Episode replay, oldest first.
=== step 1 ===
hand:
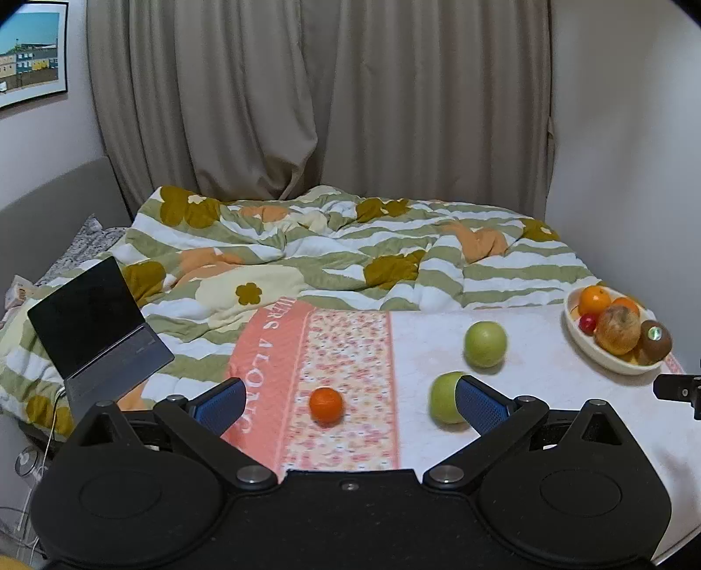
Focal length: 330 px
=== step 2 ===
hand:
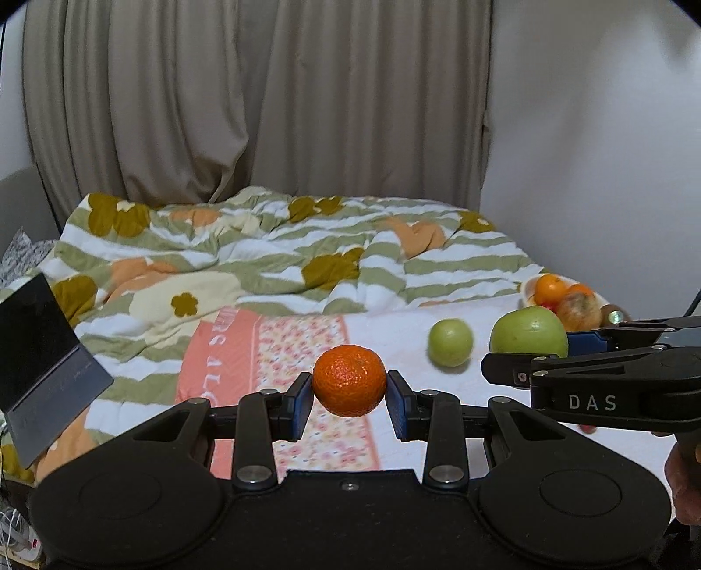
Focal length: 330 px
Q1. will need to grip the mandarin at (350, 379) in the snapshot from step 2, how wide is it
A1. Probably around 3 centimeters.

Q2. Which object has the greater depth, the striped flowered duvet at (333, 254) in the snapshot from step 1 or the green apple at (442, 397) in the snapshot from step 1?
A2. That's the striped flowered duvet.

